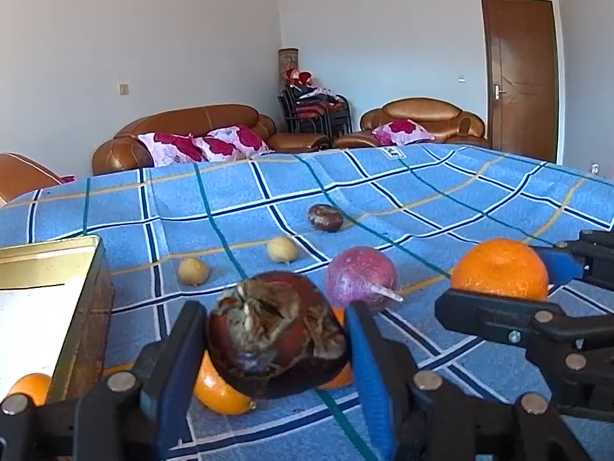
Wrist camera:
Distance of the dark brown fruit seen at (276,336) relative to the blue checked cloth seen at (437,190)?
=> about 462 mm
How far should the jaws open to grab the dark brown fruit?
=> about 40 mm
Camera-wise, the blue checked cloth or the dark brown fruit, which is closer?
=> the dark brown fruit
